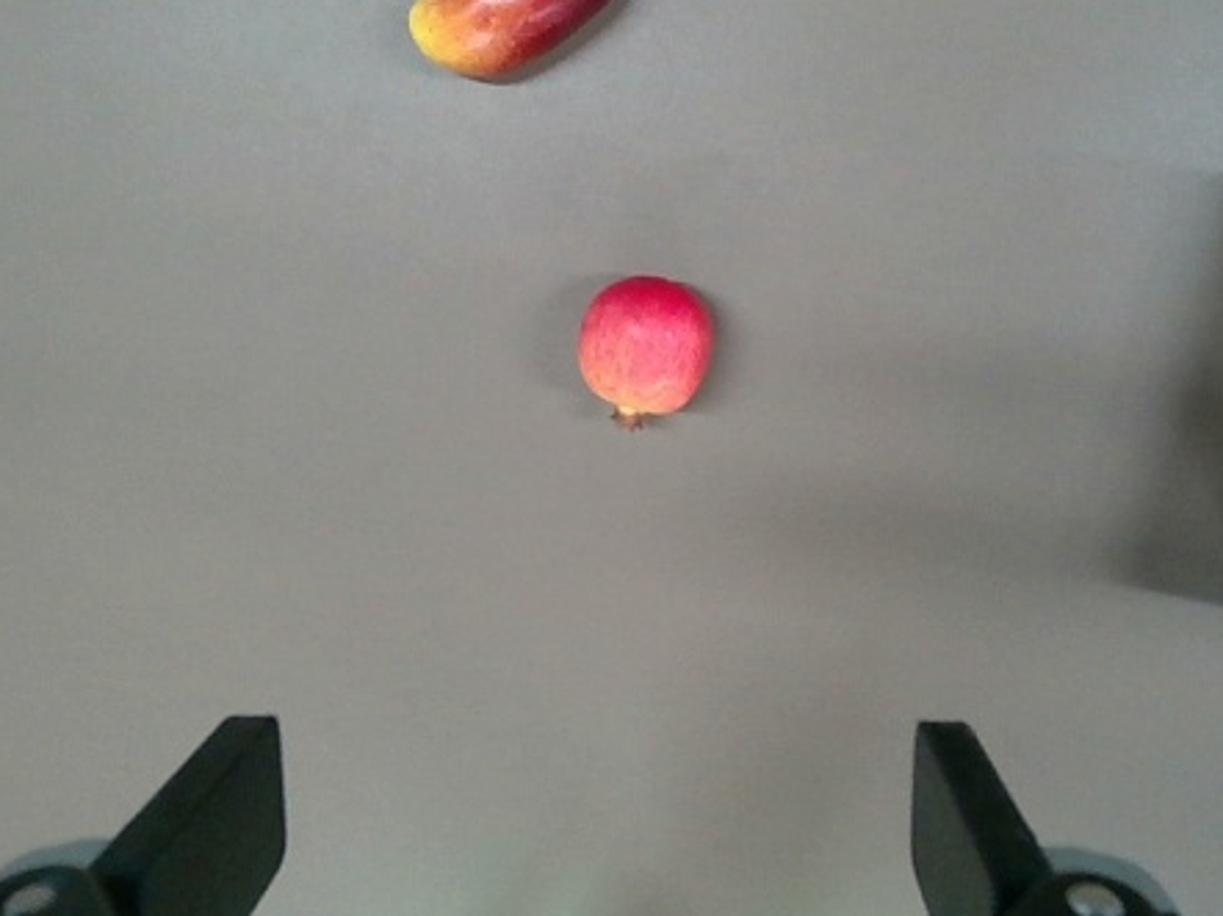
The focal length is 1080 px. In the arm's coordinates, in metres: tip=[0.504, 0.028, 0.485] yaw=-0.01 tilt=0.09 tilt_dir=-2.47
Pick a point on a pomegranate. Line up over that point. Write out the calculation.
Pomegranate: pixel (646, 339)
Where the gripper would land: (703, 366)
Error right in the picture ≈ -0.030 m
Error up in the picture ≈ 0.018 m
Picture right, in the arm's axes = (cos(yaw), sin(yaw)) = (cos(-0.01), sin(-0.01)) = (1.000, -0.010)
Picture up, in the arm's axes = (-sin(yaw), cos(yaw)) = (0.010, 1.000)
Move = error right * picture right + error up * picture up = -0.030 * (1.000, -0.010) + 0.018 * (0.010, 1.000) = (-0.030, 0.018) m
Target = tip + move = (0.504, 0.028) + (-0.030, 0.018) = (0.474, 0.046) m
Length of the move = sqrt((-0.030)^2 + 0.018^2) = 0.035 m
Lined up to begin with (within 0.02 m)? 0.035 >= 0.02, so no
